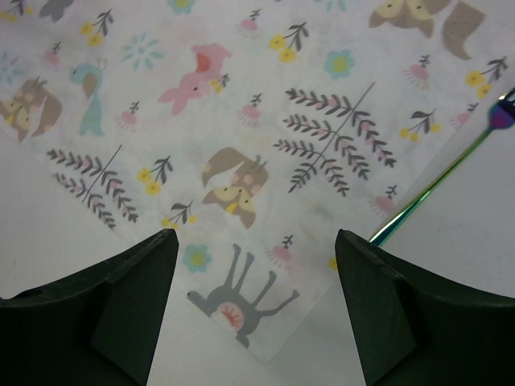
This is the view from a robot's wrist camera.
Along the tool axis, the cloth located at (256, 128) sits beyond the tool tip by 14.9cm.
